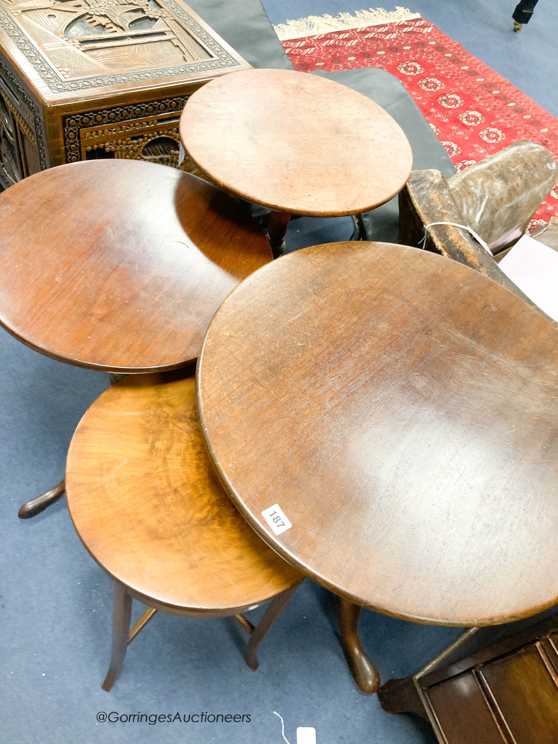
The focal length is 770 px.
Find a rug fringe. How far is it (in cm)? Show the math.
Location: (341, 22)
Edge pixels: (276, 30), (419, 13)
Apparent span = sqrt((419 - 276)^2 + (30 - 13)^2) = 144 px
True span ≈ 48.0 cm
Depth = focal length * true span / apparent span = 770 * 48.0 / 144 = 256.7 cm
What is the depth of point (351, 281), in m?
1.054
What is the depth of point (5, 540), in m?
1.249
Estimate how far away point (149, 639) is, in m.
1.204
